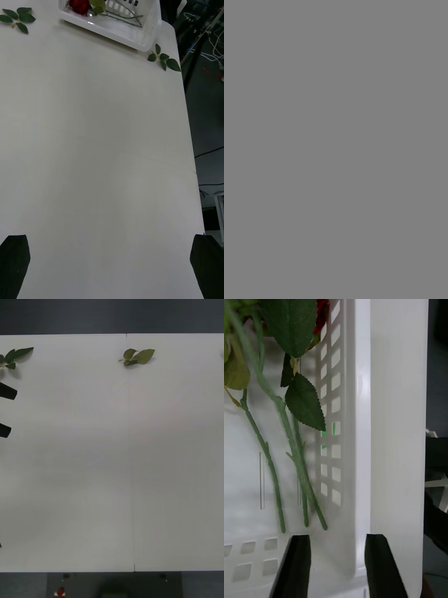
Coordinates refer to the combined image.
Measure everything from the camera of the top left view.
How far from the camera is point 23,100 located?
42.7 centimetres

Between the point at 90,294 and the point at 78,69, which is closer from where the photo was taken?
the point at 90,294

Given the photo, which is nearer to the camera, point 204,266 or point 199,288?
point 204,266

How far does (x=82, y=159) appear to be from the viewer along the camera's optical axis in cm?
40.0

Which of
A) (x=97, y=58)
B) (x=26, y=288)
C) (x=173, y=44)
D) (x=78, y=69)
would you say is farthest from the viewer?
(x=173, y=44)

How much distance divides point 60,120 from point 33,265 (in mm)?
290

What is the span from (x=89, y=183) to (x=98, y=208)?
53mm

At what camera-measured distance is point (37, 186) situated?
34.2 cm

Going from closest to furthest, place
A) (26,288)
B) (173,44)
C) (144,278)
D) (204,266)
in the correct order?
(204,266)
(26,288)
(144,278)
(173,44)

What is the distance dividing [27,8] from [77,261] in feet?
2.48

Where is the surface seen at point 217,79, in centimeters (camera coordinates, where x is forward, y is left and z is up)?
(245.0, -143.6, 94.7)

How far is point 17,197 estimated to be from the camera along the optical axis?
32.1cm

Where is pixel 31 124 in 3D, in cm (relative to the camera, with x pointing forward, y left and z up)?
(40.2, 17.5, 5.6)

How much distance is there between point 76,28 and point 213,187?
148.1 cm

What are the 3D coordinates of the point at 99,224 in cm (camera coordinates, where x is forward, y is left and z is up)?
(34.4, 2.0, -14.0)

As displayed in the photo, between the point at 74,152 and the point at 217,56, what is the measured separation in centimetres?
332.2

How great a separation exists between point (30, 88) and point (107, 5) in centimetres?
60.0

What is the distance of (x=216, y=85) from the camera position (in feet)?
7.76

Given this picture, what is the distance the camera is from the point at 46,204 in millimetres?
331

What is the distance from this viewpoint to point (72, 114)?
1.479 ft

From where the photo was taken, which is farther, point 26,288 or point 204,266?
point 26,288

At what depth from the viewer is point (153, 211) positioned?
0.39 meters

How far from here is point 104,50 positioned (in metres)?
0.64
